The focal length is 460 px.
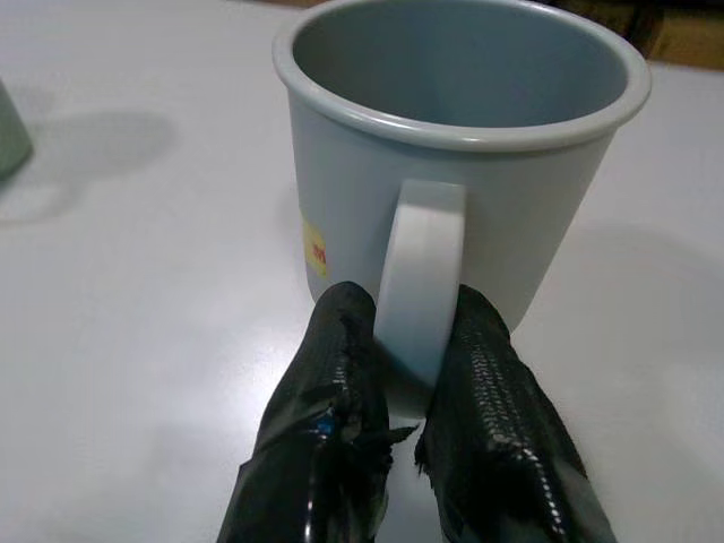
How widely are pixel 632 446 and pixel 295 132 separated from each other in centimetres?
14.9

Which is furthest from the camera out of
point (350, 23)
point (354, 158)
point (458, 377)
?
point (350, 23)

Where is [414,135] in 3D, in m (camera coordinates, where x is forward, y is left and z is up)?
(0.080, -0.009, 0.023)

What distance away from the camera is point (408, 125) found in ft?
0.265

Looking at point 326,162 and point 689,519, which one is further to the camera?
point 689,519

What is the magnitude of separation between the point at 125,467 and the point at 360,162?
0.122 m

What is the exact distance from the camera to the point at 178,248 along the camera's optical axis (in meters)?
0.207

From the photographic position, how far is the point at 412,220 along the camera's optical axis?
0.244 ft

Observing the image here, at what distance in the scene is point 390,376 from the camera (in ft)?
0.238

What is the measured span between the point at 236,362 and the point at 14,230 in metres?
0.137

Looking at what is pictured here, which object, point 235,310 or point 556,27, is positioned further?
point 235,310

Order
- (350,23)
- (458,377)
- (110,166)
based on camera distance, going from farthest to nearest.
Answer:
(110,166), (350,23), (458,377)

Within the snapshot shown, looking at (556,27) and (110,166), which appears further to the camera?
(110,166)

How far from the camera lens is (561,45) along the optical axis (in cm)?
12.7

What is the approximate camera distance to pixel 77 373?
163mm

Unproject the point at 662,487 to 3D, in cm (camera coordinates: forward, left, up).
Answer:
(14.6, -9.6, -7.1)

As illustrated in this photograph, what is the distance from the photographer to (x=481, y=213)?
95 mm

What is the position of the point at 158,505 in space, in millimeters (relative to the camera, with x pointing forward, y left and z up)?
(135, 60, -70)

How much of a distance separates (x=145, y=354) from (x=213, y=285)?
0.125ft

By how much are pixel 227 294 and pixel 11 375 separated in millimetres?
79

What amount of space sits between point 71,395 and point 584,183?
17.2 centimetres

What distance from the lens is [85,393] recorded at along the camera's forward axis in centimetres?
15.8

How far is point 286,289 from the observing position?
19.1 centimetres
